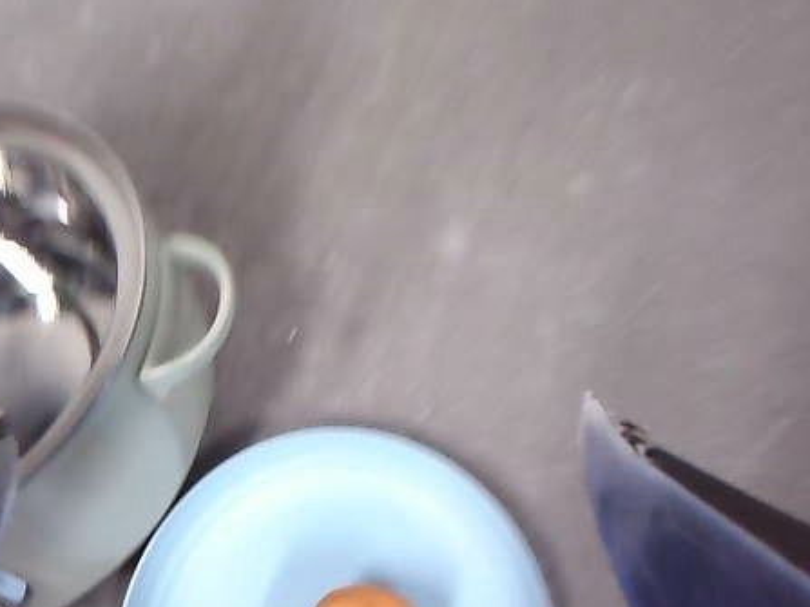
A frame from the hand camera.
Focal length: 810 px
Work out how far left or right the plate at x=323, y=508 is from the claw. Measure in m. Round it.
right 0.01 m
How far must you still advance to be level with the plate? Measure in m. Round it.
approximately 0.23 m
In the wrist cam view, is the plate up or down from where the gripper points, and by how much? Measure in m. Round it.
down 0.19 m
